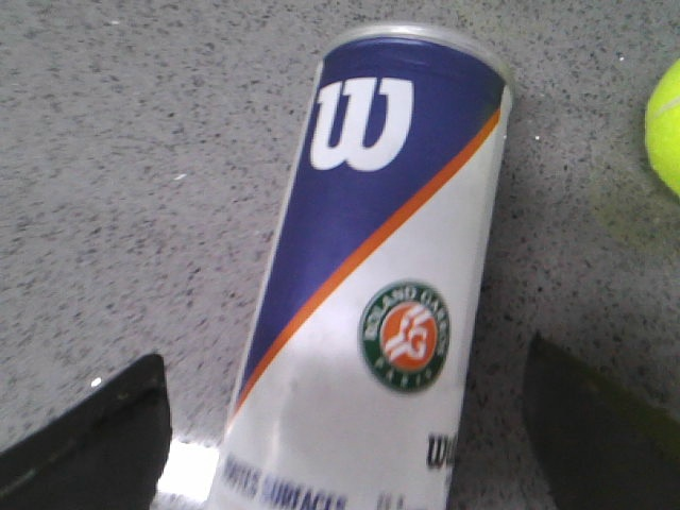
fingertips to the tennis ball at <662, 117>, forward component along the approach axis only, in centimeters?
9.4

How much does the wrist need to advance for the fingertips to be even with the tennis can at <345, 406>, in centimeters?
1.9

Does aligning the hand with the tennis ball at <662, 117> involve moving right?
yep

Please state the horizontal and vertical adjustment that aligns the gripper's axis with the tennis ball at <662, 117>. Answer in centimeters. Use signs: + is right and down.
(11.2, -4.7)

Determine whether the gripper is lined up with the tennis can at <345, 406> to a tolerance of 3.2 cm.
yep

